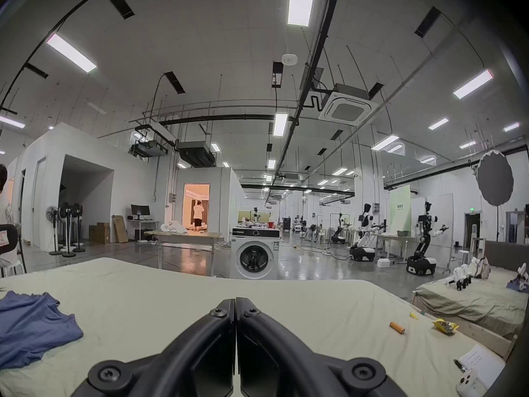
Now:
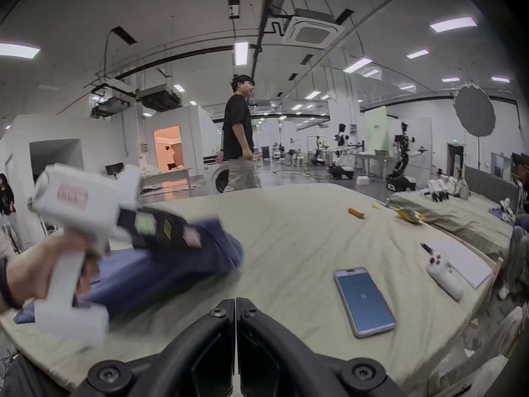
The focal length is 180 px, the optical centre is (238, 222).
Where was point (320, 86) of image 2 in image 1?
[348, 163]
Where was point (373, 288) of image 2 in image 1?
out of view
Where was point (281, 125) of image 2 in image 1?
[304, 198]
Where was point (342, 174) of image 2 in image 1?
[364, 256]
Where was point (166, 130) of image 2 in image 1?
[197, 186]
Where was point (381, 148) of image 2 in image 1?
[404, 228]
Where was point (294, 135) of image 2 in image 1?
[317, 210]
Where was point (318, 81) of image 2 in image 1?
[346, 157]
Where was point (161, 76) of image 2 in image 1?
[201, 133]
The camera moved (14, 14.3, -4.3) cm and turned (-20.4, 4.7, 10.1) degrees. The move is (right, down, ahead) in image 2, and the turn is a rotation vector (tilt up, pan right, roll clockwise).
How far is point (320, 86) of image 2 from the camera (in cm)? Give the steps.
In image 1: (348, 163)
Lens distortion: too large to triangulate
Estimated depth ~ 630.6 cm
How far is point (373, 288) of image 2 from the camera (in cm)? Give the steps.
In image 1: out of view, so can't triangulate
Estimated depth ~ 25.0 cm
